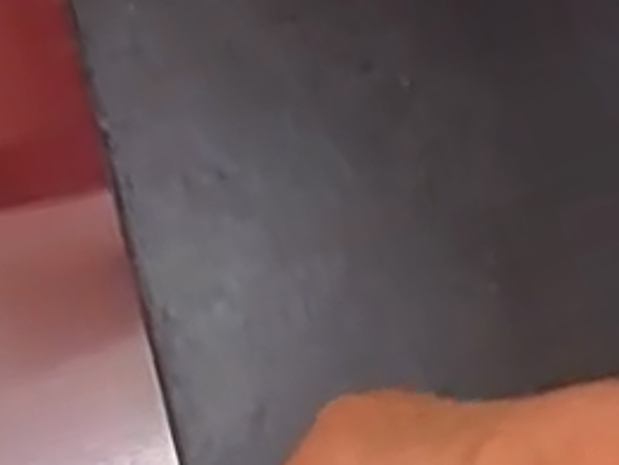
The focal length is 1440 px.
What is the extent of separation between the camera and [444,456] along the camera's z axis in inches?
7.43

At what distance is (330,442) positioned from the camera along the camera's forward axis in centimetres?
19.7

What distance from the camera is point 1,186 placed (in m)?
1.126

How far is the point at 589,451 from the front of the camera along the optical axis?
0.187 metres

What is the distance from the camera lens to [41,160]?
112.0 cm

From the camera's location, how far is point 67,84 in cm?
117.6
